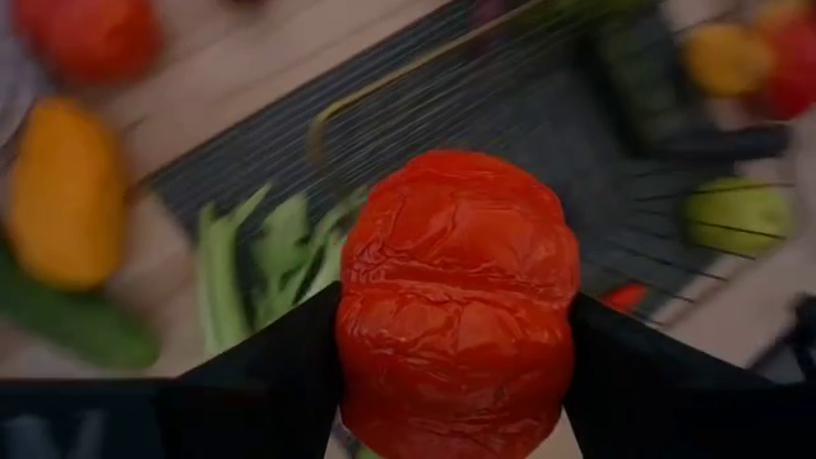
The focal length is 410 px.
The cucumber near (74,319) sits 29.0 cm from the gripper's fingertips.
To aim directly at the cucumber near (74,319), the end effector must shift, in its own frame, down.
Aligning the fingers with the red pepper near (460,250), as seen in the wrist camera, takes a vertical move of 2.5 cm up.
